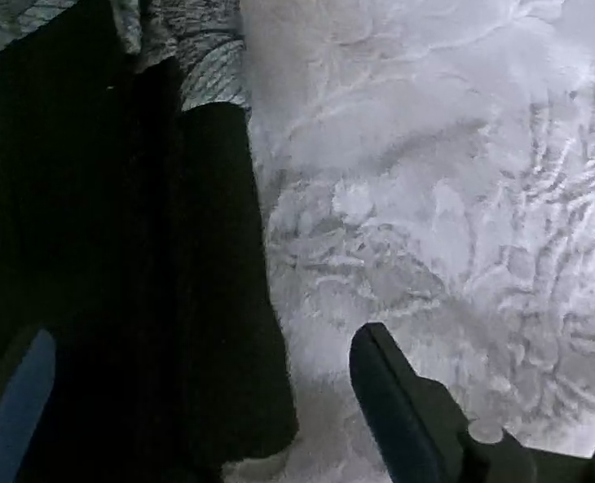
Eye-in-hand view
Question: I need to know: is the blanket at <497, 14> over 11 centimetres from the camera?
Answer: Yep.

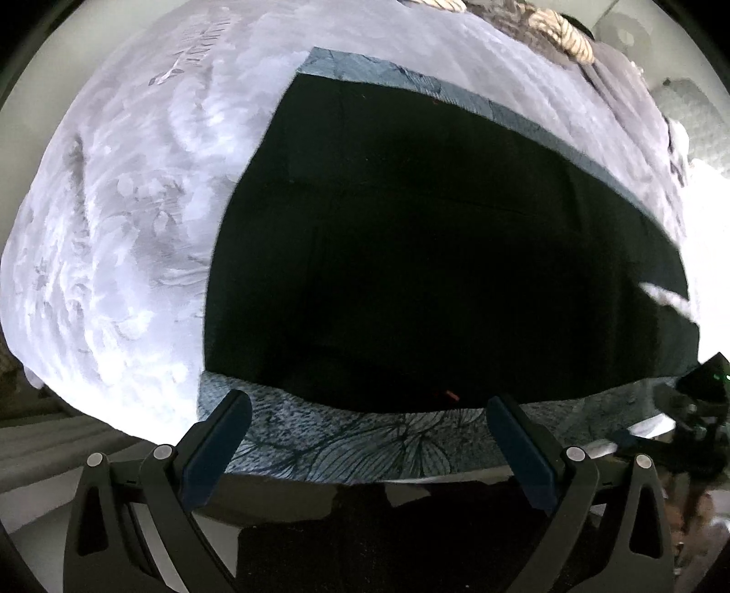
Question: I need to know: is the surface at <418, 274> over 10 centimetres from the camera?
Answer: Yep.

